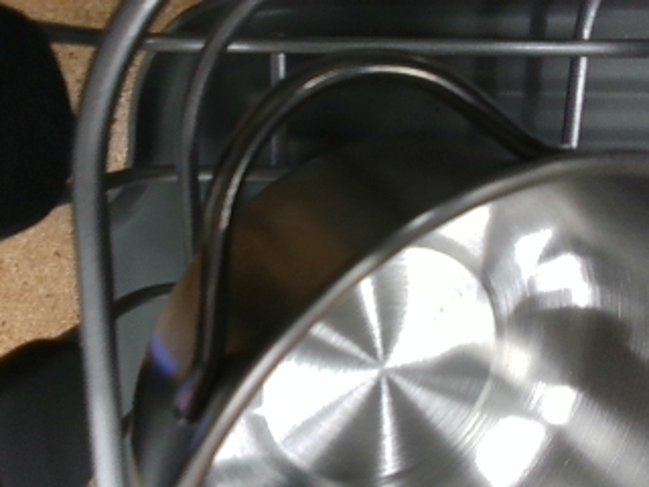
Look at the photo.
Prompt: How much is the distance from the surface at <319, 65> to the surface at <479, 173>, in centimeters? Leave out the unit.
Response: 2.4

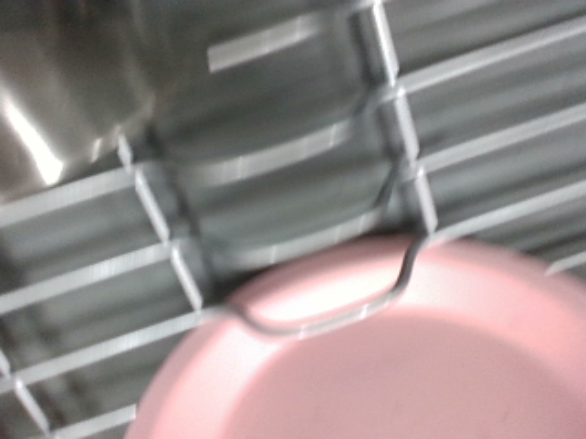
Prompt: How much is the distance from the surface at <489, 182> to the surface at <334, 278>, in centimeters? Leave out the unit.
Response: 7.3

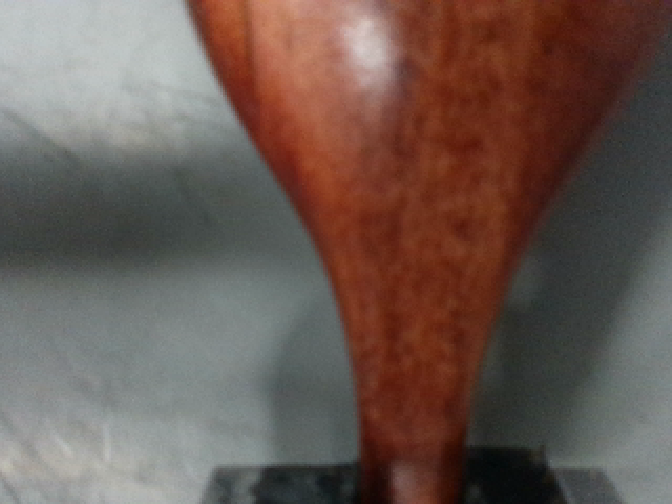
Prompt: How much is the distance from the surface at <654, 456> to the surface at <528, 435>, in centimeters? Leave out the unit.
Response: 1.6

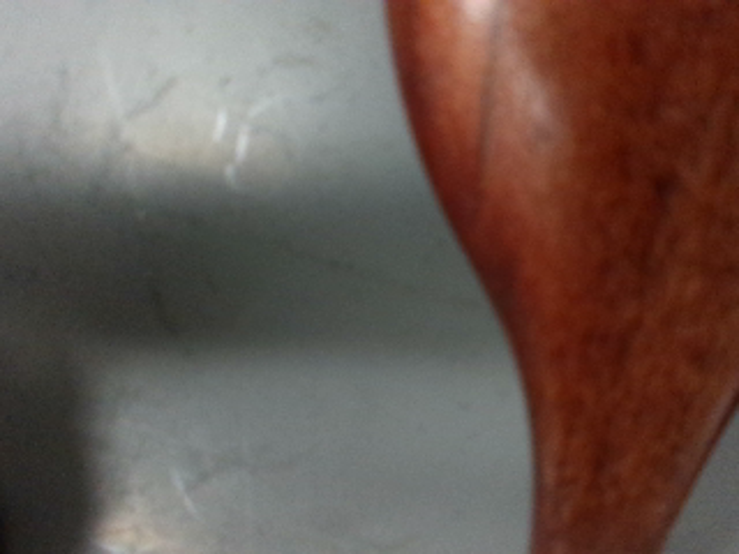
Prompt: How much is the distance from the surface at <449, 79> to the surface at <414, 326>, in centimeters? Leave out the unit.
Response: 2.3

